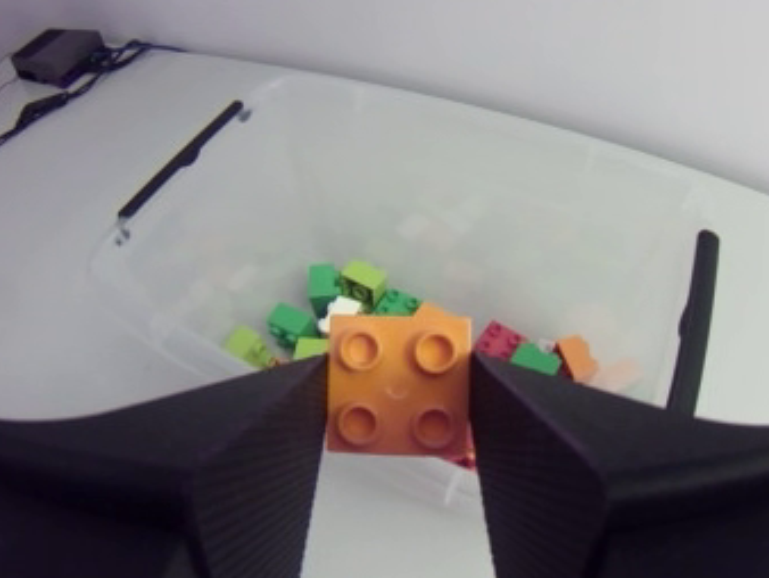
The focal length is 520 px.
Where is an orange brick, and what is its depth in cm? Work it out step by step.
Position in the image: (397, 376)
Edge pixels: (395, 454), (401, 317)
Size in pixels = √((401 - 395)² + (454 - 317)²) = 137 px
Physical size ≈ 2.9 cm
Distance from the camera = focal length × physical size / size in pixels = 520 × 2.9 / 137 = 11.0 cm
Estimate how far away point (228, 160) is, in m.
0.303
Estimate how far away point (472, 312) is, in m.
0.380
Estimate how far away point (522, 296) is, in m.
0.343
